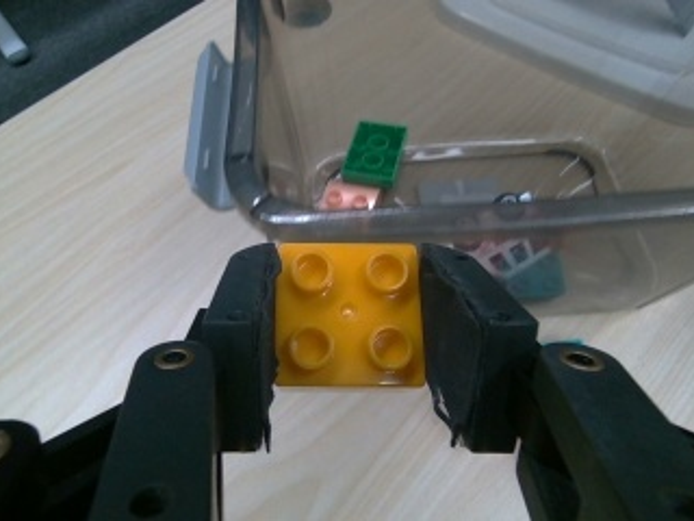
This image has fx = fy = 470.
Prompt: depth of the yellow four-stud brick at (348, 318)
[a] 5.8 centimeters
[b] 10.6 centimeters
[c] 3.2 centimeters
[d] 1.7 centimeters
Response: [b]

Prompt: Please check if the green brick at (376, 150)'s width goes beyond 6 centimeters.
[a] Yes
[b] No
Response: [b]

